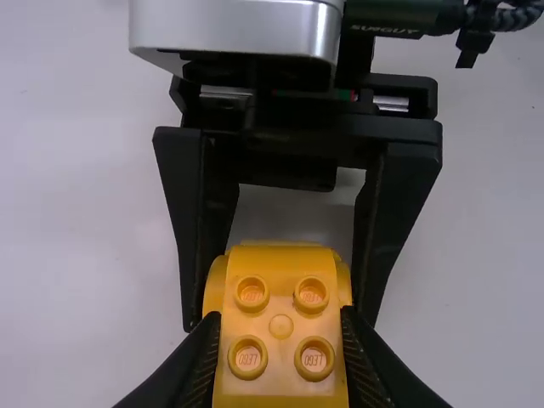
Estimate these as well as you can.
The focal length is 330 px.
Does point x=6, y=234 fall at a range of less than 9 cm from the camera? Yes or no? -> no
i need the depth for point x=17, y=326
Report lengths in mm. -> 148
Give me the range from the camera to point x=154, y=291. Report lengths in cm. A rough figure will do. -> 16
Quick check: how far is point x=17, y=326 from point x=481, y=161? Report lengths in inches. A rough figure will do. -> 10
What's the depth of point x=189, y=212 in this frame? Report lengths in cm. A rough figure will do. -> 12
